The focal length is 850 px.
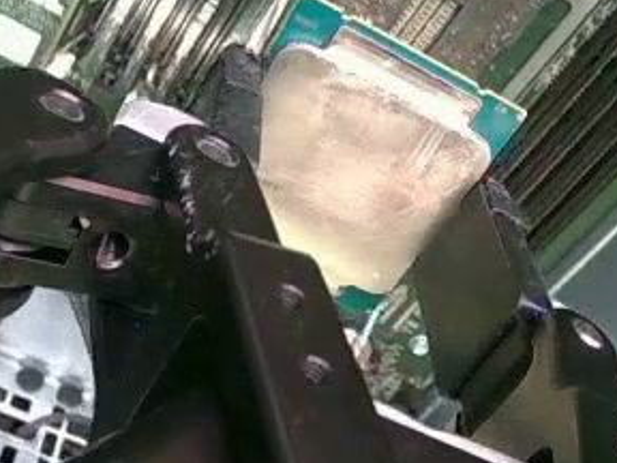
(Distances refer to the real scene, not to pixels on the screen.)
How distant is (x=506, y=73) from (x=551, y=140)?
0.027 m

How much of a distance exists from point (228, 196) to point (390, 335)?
0.689 ft

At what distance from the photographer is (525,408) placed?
0.358ft

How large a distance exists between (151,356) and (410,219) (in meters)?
0.067

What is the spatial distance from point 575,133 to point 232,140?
0.166m

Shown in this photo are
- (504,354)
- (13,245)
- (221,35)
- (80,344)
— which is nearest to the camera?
(13,245)

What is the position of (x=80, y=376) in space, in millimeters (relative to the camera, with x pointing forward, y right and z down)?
(335, -90, 57)

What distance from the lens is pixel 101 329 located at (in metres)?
0.109

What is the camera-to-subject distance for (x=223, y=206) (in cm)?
10.2

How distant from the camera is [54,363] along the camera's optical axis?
1.086ft

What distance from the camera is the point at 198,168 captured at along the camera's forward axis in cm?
10.8

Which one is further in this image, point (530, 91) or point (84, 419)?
point (84, 419)

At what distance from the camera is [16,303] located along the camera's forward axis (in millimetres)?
99

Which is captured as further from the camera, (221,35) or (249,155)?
(221,35)

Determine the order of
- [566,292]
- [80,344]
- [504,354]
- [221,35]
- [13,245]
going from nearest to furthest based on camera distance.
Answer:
[13,245], [504,354], [221,35], [566,292], [80,344]

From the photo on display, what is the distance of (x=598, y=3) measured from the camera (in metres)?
0.235

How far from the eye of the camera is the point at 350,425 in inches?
2.95

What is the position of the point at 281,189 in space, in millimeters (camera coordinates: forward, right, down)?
(148, -5, -7)

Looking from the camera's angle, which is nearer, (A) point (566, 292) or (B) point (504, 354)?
(B) point (504, 354)

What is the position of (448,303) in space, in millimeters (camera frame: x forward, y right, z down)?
(143, 23, 12)

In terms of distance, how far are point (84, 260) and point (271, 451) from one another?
0.050 m

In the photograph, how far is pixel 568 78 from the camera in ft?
0.805

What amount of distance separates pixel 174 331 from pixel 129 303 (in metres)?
0.016
